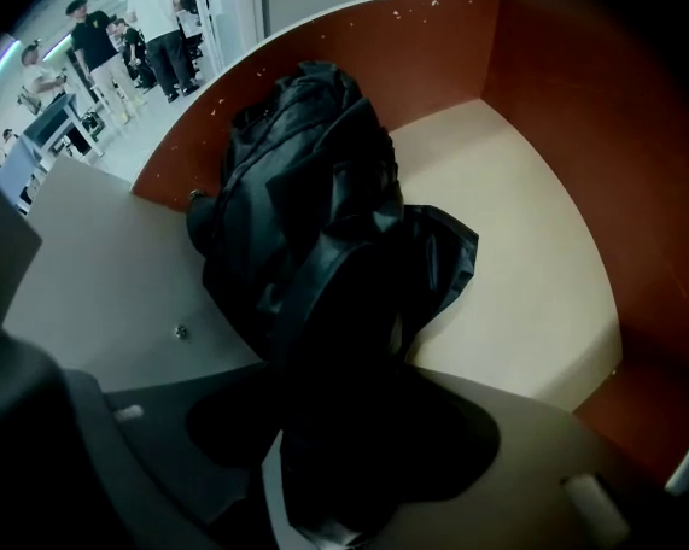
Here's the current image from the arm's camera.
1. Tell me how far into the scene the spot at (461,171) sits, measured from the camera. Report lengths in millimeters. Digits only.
119
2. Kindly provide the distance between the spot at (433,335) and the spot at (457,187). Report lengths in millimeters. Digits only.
112
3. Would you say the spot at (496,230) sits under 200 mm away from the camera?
yes
